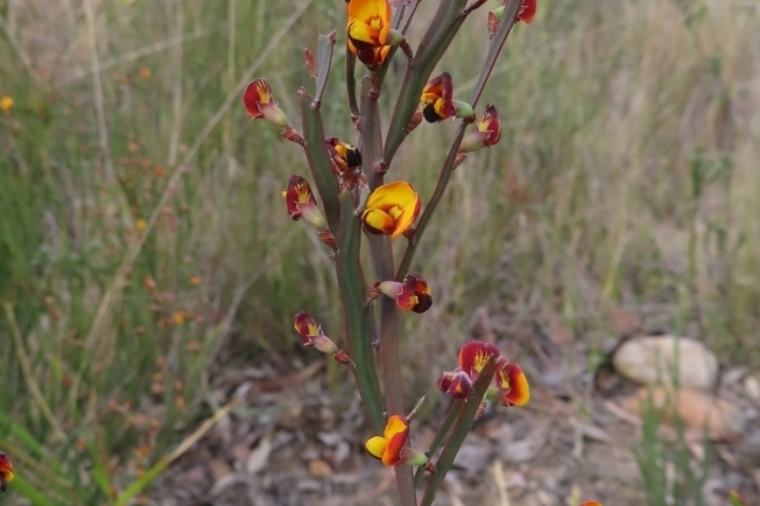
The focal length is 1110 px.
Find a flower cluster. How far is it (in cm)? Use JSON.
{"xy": [475, 369], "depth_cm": 25.5}
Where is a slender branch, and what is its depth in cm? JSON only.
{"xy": [458, 136], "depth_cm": 24.5}
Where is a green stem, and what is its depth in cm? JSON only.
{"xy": [448, 7], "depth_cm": 23.1}
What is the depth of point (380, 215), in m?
0.23
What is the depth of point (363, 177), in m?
0.24
